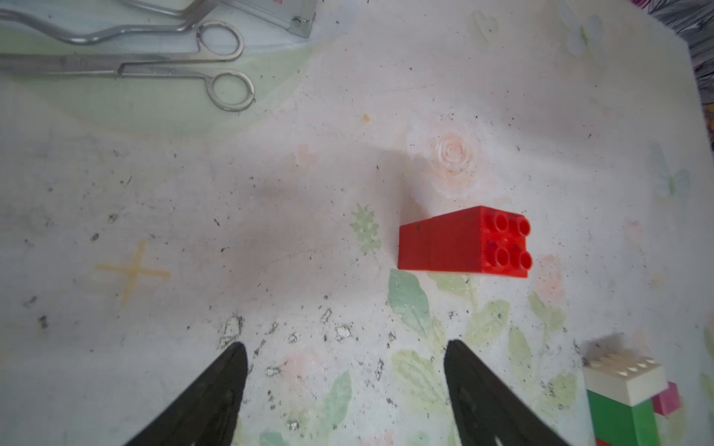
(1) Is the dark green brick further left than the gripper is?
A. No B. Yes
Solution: A
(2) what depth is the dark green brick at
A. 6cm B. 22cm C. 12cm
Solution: B
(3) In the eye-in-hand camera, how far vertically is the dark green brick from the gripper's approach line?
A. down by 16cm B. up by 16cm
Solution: A
